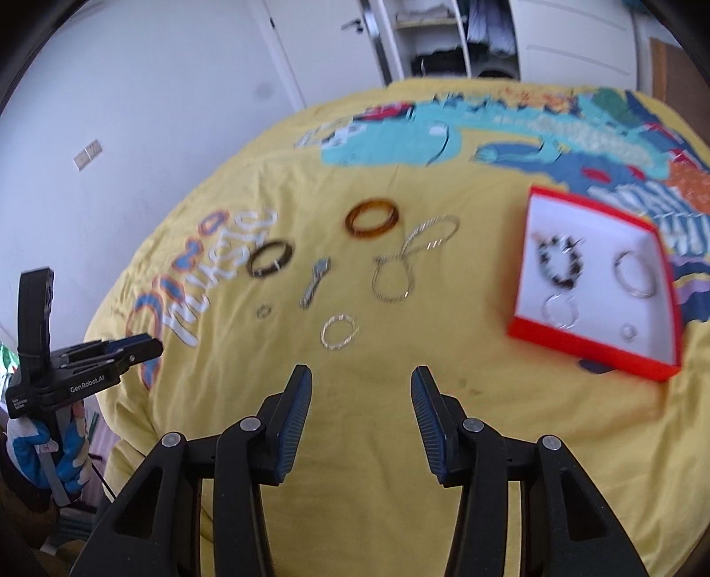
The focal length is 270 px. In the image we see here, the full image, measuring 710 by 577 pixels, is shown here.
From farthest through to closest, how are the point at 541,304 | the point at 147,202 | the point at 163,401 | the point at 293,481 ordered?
1. the point at 147,202
2. the point at 163,401
3. the point at 541,304
4. the point at 293,481

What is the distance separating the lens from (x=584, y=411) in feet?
0.521

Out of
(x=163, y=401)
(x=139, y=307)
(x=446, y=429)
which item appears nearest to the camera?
(x=446, y=429)

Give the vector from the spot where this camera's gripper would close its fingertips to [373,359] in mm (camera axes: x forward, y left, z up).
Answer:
(121, -10, -16)

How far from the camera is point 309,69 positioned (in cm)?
158.9

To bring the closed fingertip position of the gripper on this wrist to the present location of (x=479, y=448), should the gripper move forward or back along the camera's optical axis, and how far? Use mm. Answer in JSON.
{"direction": "back", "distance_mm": 68}

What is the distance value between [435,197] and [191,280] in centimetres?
41.0

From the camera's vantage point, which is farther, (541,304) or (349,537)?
(541,304)

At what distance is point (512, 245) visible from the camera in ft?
0.915

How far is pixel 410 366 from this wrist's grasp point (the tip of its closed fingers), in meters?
0.117

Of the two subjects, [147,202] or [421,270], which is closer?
[421,270]

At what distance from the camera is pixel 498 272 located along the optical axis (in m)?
0.265

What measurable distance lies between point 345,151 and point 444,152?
0.739 feet

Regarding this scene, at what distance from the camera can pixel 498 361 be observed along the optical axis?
213mm

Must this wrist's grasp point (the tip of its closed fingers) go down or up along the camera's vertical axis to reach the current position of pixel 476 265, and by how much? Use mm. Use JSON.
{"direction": "up", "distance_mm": 78}

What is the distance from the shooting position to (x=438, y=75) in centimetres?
113.2

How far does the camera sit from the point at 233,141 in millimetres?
1562

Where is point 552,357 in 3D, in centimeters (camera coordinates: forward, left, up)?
(19.7, -17.0, -4.9)

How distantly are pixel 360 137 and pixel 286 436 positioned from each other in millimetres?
674

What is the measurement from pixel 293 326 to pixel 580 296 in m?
0.317

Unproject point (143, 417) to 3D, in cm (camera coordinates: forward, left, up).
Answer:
(26.4, 30.1, -15.9)

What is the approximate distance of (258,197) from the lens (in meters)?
0.508

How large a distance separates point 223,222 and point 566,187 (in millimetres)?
628

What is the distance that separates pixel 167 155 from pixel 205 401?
5.409 ft

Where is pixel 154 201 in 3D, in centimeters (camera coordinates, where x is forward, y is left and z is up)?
(116.2, 118.8, 58.1)

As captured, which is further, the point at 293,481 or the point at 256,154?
the point at 256,154

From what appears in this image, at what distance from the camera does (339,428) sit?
0.720 ft
